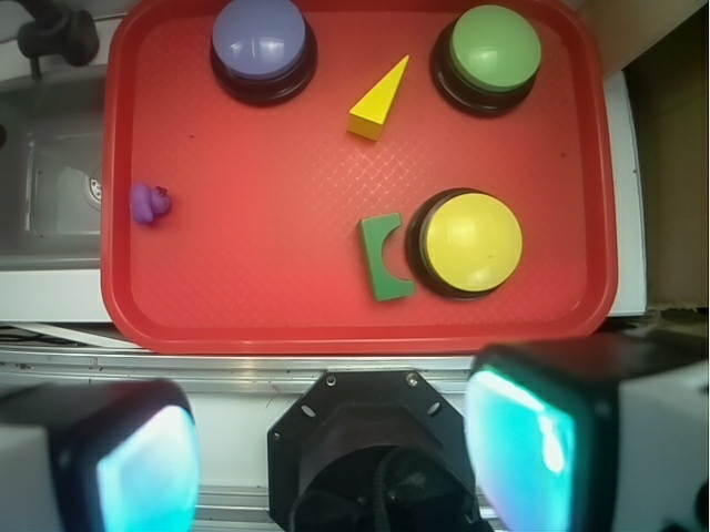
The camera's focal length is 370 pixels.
Q: How far is point <302, 178> from where the picture was taken?
A: 11.5 in
Q: What's the distance to point <521, 328> from the camera position?
A: 11.2 in
Q: What depth does the camera see point <517, 116> at?
A: 11.6 in
Q: Compute the depth of point <247, 420> in camera coordinates.
A: 11.2 in
Q: Let me know whether point <406, 302> is farther from the camera than 20 in. (yes/no)
A: No
